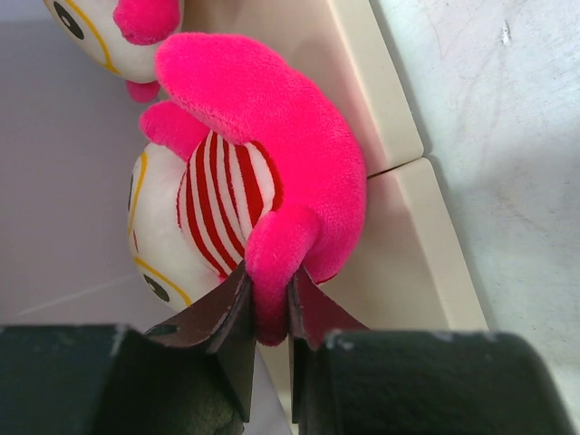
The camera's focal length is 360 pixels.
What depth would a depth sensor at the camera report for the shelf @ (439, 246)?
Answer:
15.2 cm.
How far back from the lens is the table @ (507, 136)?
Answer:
13.3 cm.
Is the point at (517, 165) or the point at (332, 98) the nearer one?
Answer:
The point at (517, 165).
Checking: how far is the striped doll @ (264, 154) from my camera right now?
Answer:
13.4 cm.
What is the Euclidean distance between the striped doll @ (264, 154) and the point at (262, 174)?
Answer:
0.8 cm.
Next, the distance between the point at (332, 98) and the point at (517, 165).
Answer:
7.8 cm.
